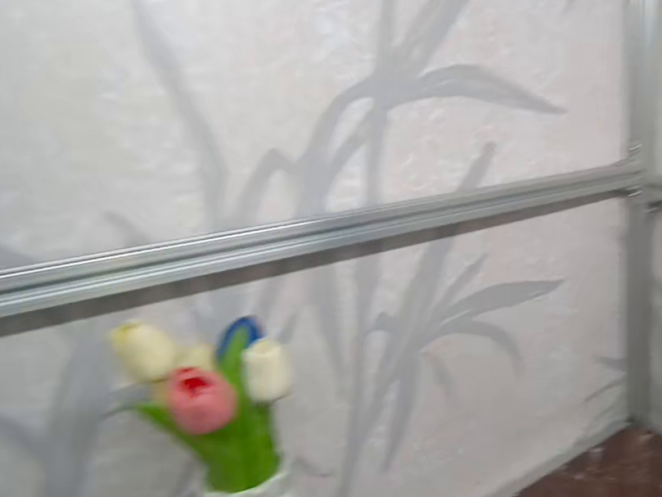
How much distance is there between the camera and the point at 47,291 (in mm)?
479

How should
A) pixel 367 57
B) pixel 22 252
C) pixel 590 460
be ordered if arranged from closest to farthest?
pixel 22 252
pixel 367 57
pixel 590 460

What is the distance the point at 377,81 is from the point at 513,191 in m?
0.203

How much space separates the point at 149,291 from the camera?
0.545 m

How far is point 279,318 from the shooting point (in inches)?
23.48

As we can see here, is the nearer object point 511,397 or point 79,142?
point 79,142

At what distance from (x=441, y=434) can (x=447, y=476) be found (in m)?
0.060

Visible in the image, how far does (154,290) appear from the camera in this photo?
1.793ft

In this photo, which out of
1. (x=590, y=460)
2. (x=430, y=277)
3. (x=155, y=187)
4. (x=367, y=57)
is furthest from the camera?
(x=590, y=460)

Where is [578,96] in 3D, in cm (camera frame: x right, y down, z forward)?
(34.8, -20.1, 73.2)

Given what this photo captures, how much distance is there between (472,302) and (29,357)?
0.463 metres

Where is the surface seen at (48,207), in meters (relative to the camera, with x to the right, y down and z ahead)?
(-0.215, -0.027, 0.510)

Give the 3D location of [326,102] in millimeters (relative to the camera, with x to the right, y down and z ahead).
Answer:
(2, -137, 592)

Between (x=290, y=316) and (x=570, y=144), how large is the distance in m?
0.450

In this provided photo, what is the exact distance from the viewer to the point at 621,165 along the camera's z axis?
2.443 feet

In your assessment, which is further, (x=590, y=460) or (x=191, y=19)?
(x=590, y=460)

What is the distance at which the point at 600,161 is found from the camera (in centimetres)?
76.3

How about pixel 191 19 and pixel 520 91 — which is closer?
pixel 191 19

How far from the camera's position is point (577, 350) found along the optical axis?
79.4cm

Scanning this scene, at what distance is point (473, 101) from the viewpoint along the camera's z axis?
66.3 cm

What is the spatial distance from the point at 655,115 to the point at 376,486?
639 millimetres

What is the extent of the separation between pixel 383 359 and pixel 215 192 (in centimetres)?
25.6

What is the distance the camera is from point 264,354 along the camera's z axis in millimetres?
417
